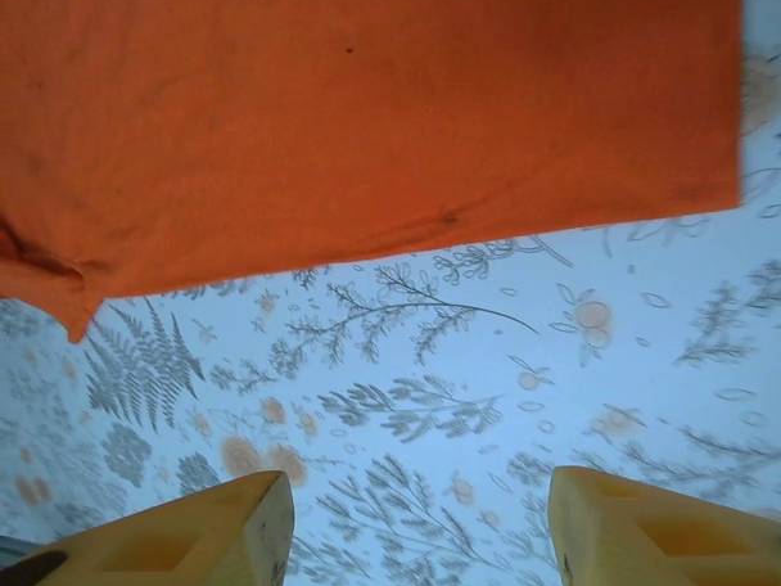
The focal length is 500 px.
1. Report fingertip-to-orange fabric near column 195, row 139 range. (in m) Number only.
0.249
